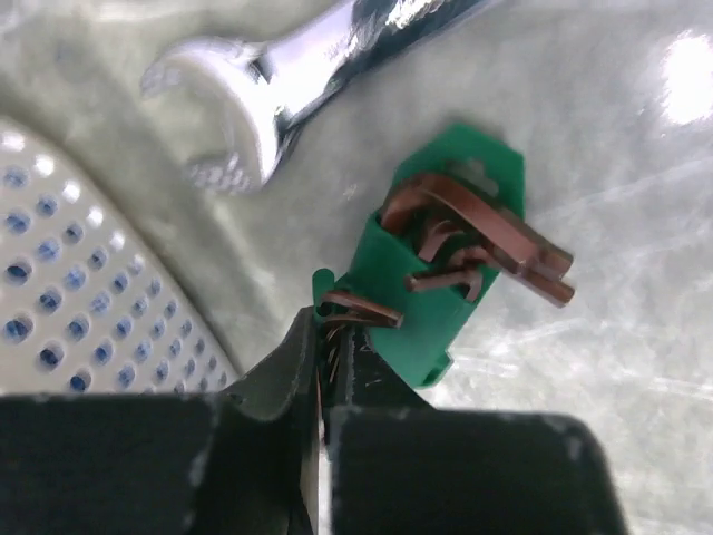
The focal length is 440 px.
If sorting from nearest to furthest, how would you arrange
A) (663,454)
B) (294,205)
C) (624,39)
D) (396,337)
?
(624,39), (396,337), (294,205), (663,454)

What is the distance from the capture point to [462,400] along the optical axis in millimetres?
199

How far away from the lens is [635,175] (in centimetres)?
12.2

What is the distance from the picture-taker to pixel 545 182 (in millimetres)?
129

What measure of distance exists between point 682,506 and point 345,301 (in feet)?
0.685

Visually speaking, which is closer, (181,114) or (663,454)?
(181,114)

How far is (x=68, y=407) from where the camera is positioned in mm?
33

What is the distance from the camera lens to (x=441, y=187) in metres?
0.111

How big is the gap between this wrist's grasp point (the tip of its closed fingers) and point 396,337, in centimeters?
2.4

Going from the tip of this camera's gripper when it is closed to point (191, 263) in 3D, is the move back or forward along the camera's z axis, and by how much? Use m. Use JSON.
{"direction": "forward", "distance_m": 0.036}

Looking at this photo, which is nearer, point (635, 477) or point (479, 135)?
point (479, 135)

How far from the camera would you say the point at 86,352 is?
13.4 centimetres

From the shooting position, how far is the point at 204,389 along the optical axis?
186mm

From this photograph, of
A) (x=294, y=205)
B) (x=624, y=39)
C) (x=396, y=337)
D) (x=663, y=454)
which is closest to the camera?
(x=624, y=39)

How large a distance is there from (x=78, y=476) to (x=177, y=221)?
0.508 ft

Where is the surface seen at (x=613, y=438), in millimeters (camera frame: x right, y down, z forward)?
(114, 74, 190)

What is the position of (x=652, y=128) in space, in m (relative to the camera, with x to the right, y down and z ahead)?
(0.078, -0.037, 0.114)

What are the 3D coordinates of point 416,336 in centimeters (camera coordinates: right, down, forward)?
(1.8, 2.0, 13.2)

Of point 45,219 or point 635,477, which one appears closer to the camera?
point 45,219

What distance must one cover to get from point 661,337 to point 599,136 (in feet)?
0.265

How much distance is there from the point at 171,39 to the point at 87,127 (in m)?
0.052

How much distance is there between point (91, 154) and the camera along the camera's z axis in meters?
0.162

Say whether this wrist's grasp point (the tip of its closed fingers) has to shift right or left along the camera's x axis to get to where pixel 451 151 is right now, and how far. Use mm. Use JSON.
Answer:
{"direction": "right", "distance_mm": 33}

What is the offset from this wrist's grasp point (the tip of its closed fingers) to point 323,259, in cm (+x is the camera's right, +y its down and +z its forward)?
(-0.6, -2.2, 1.8)

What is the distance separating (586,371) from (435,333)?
82mm

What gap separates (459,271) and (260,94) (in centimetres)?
7.9

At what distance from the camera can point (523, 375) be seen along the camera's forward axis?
18.0cm
